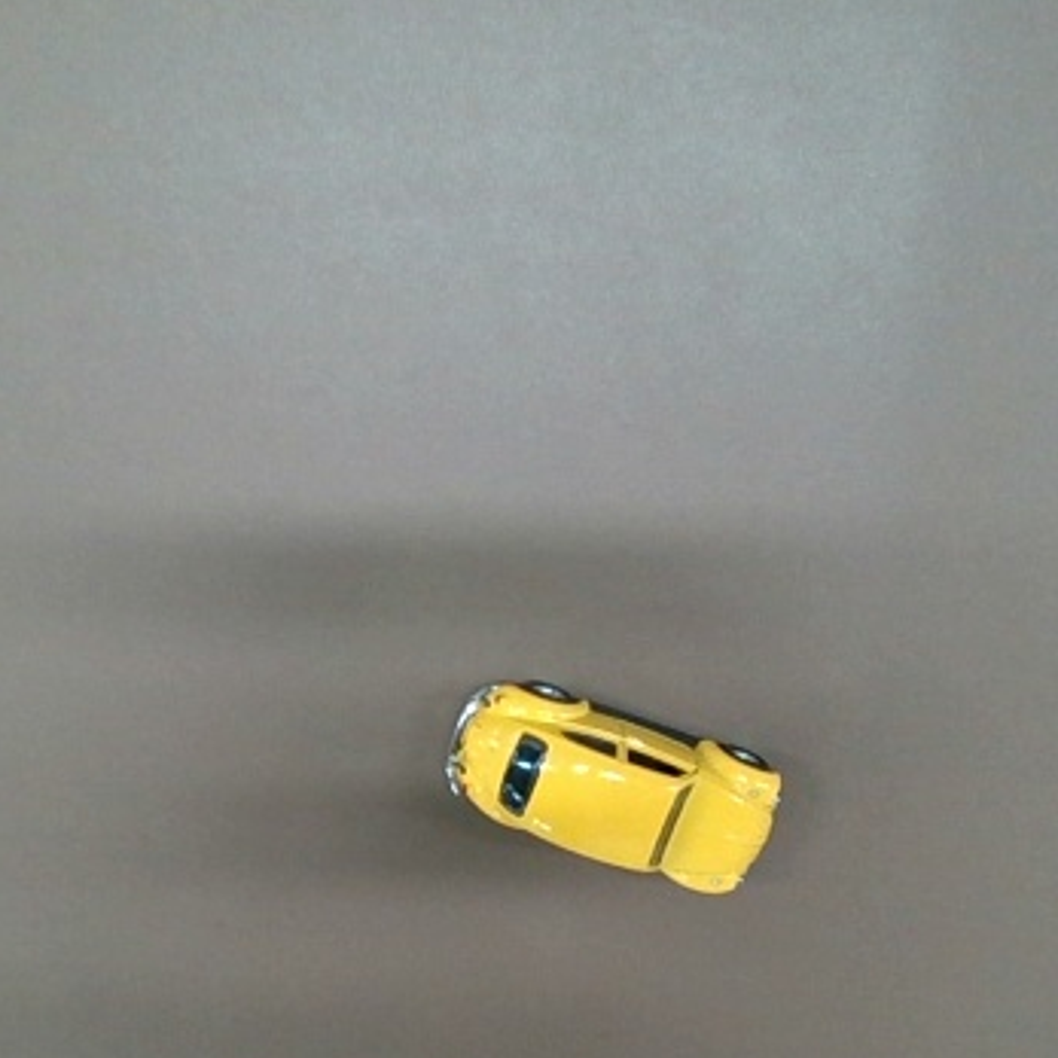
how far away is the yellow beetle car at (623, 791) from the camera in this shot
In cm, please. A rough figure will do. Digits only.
37
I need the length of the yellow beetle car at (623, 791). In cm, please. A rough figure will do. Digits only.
11
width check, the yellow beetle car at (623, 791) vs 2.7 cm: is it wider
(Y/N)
Y
